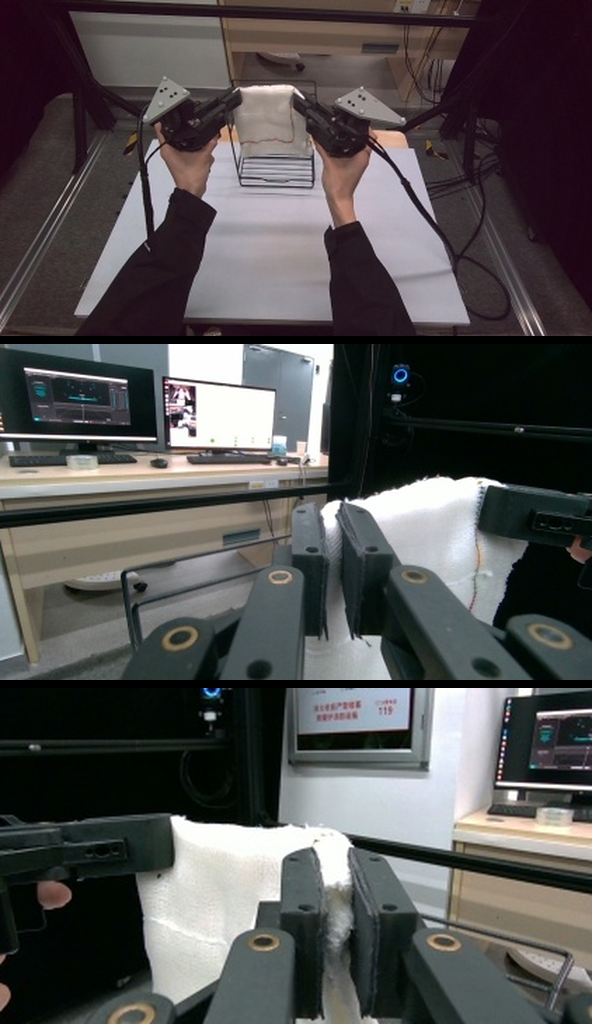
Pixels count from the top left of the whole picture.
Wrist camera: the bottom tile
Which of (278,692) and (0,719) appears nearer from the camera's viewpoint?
(0,719)

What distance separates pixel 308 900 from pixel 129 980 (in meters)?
1.940

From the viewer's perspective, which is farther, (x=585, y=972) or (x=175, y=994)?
(x=585, y=972)

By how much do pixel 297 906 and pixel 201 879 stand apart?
108 mm

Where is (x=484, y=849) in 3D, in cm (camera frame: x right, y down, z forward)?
(62.7, -2.1, 129.0)

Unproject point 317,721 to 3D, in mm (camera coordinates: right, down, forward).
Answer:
(88, -549, 1579)

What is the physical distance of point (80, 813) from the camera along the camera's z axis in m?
1.245

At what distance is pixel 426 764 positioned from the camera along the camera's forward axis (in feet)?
4.368

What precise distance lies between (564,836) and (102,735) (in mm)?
1434

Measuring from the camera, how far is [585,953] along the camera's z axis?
118.4 centimetres

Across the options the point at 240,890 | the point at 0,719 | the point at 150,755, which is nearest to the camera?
the point at 240,890

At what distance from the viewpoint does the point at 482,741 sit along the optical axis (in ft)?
4.594

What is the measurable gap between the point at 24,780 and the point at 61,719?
205mm

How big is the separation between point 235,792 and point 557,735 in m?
1.243

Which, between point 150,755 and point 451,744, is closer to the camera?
point 451,744

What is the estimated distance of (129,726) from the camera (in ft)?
4.189

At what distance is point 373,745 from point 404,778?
0.566ft

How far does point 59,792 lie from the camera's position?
118.4cm

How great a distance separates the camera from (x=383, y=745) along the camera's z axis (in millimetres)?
1413

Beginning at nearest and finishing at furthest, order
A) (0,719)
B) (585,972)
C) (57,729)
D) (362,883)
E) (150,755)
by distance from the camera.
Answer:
(362,883), (0,719), (57,729), (150,755), (585,972)

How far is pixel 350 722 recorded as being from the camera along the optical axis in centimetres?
148.5

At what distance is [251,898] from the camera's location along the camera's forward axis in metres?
0.153

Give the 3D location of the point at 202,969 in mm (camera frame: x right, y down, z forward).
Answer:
(-40, 49, 168)
